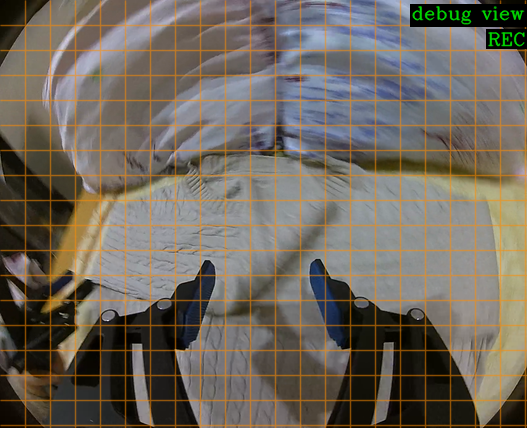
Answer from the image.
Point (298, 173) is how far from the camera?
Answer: Around 21.2 cm.
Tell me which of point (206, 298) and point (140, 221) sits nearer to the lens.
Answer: Point (206, 298).
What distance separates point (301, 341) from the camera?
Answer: Around 12.3 cm.
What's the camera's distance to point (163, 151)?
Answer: Around 24.0 cm.
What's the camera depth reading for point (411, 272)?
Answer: Around 12.6 cm.
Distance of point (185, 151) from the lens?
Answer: Around 23.0 cm.
